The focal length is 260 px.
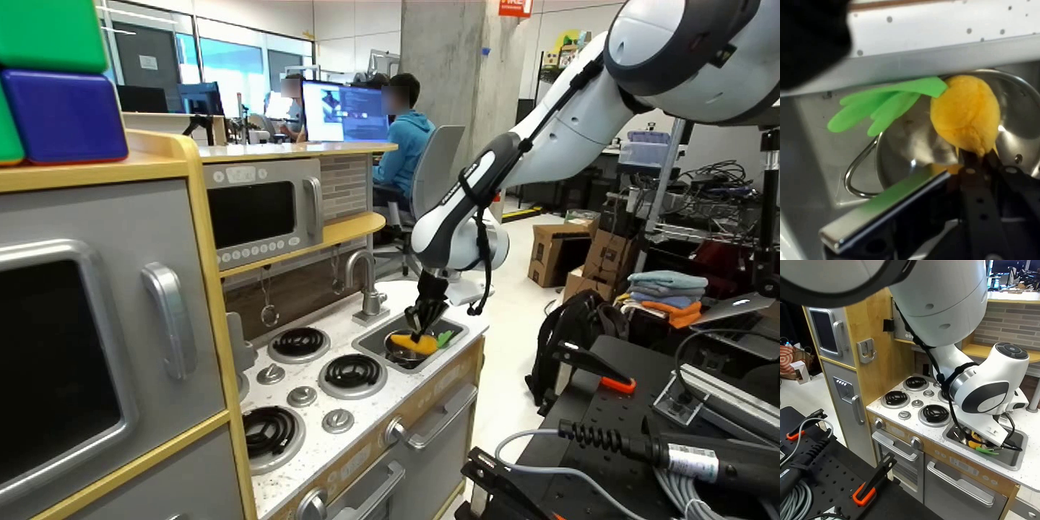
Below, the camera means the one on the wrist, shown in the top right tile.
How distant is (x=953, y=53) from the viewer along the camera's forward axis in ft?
0.454

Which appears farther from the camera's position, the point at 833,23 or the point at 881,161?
the point at 881,161

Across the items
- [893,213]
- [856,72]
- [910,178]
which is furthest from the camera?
[856,72]

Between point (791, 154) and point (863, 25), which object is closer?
point (863, 25)

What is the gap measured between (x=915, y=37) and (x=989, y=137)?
0.224ft

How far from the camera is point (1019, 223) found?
0.092 meters

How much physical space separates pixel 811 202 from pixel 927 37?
0.172 metres

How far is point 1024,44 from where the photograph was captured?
0.138 meters

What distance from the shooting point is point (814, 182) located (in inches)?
9.33

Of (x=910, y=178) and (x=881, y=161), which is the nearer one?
(x=910, y=178)

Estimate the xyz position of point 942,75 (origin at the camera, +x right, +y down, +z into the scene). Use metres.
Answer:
(0.018, -0.031, 0.149)

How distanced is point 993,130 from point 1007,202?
4.7 centimetres

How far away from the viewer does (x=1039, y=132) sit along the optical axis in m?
0.184

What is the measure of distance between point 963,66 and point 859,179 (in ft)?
0.490

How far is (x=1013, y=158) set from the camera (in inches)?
7.99

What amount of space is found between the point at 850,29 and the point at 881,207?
0.286 feet

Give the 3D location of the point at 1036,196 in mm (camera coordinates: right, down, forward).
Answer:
(47, 25, 95)

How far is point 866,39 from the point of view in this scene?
13.6 cm

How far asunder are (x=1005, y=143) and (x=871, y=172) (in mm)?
120

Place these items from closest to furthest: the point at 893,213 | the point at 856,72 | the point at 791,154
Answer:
the point at 893,213, the point at 856,72, the point at 791,154

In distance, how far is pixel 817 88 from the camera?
0.146 meters

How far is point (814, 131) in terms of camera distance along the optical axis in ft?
0.727

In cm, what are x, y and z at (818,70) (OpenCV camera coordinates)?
(-4.7, -3.1, 14.2)
